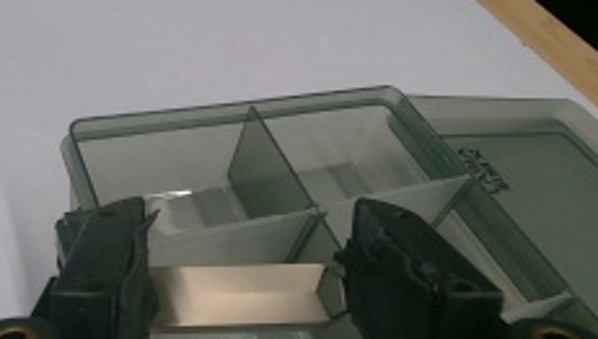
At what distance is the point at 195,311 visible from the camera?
0.088 metres

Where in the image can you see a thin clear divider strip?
(236, 296)

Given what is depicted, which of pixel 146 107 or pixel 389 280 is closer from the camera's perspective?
pixel 389 280

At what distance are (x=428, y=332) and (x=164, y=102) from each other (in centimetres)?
20.0

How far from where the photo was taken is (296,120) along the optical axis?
210 mm

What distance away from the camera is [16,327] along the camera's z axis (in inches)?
2.44

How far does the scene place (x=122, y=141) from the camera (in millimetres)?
175

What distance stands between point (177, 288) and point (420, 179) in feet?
0.484

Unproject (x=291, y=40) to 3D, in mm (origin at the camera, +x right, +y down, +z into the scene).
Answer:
(-6, -70, 315)

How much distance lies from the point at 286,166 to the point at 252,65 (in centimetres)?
12.0

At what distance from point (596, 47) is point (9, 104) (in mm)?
1396

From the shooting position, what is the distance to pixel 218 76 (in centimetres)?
27.6

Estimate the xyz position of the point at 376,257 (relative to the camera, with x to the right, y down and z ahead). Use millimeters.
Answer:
(12, 14, 91)

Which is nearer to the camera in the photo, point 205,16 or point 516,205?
point 516,205

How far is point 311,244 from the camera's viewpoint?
176 mm

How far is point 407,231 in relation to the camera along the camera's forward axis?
9.1 centimetres

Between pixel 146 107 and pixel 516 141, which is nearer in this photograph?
pixel 146 107

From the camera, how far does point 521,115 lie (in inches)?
12.00
